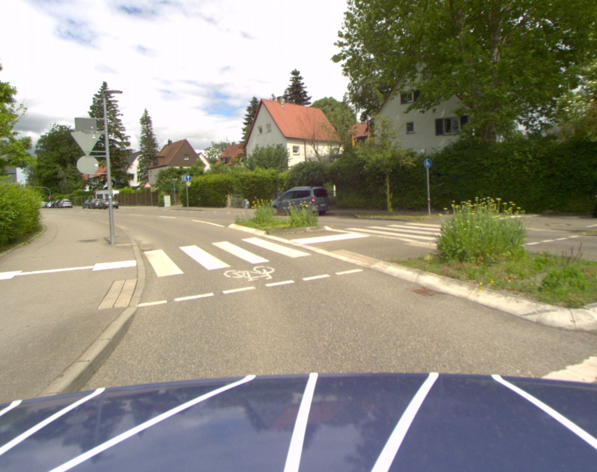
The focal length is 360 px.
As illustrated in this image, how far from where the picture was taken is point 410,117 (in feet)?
90.6

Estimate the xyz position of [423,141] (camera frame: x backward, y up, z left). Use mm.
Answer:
(-27395, 7577, -10073)

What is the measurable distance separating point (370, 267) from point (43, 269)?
8000 millimetres

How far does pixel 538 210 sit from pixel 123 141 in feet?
265

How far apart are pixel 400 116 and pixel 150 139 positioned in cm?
6239

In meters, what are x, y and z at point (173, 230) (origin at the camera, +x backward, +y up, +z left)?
(-17.16, 0.30, 5.84)

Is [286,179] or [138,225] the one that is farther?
[286,179]

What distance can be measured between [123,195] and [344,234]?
177 feet

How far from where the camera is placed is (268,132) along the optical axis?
131 ft

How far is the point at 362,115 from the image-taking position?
42949 millimetres

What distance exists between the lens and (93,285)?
752cm

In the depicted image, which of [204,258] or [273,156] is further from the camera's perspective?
[273,156]

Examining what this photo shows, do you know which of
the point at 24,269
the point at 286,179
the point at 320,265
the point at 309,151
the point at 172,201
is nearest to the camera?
the point at 320,265

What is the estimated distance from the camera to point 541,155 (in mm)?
14671

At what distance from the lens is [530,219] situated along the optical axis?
15.0m

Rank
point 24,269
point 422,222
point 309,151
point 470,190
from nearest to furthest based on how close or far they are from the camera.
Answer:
point 24,269 → point 422,222 → point 470,190 → point 309,151

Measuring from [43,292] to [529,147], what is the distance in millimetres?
17979

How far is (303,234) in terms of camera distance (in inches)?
514

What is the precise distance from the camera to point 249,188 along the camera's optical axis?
30.6m

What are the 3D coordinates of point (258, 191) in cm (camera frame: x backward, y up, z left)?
(-2985, 379, 324)

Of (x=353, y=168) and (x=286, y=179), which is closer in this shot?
(x=353, y=168)

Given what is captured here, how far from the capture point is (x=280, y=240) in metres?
11.9

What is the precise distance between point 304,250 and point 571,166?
12339 mm
